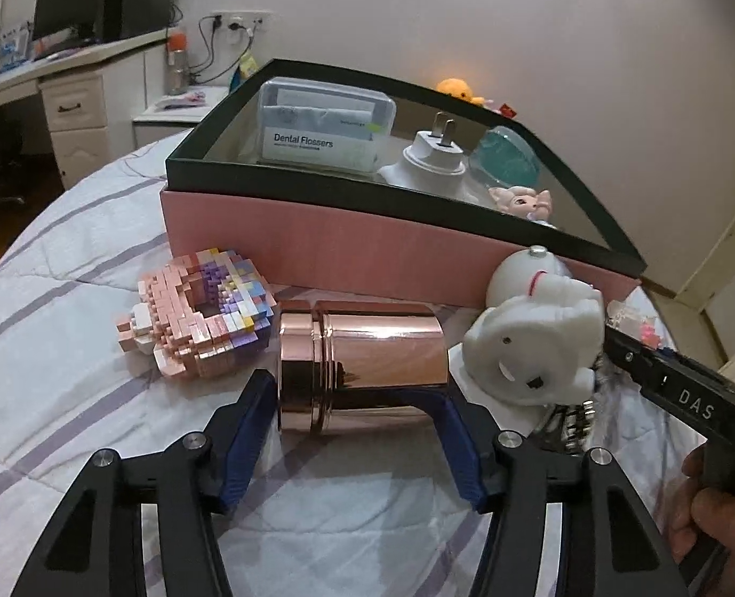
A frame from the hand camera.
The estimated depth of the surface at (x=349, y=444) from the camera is 11 cm.
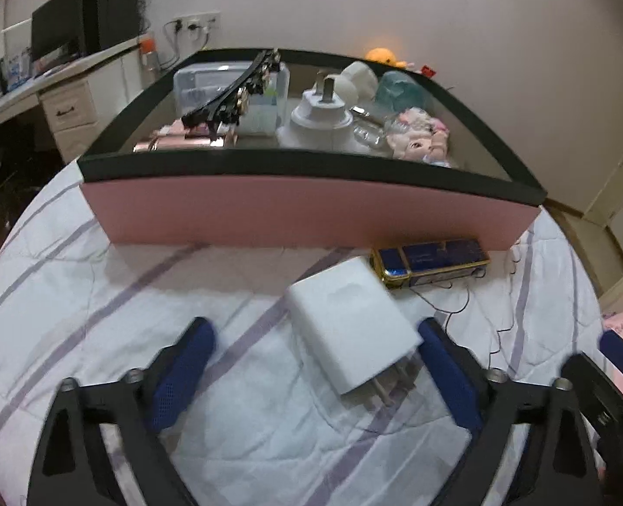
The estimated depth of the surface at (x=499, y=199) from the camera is 13 cm.
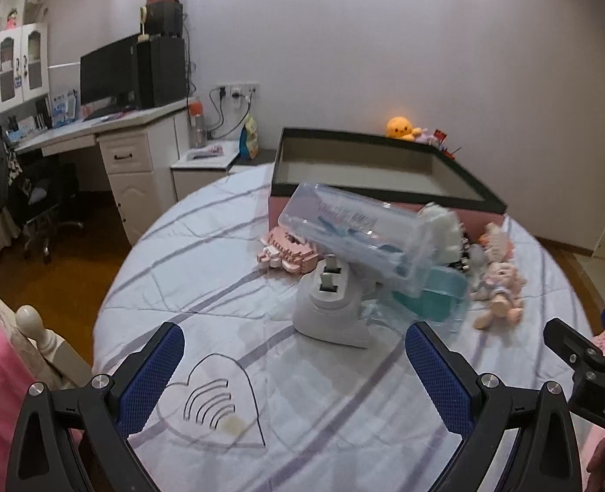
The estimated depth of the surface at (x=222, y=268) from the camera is 22 cm.
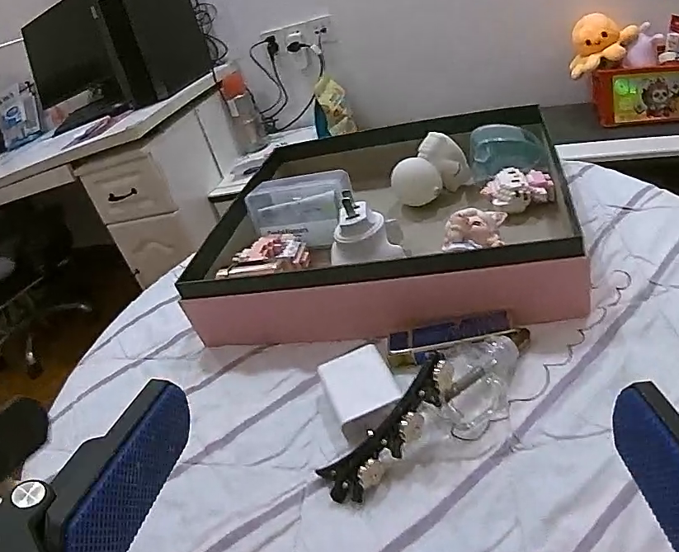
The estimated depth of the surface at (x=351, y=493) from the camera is 24 cm.
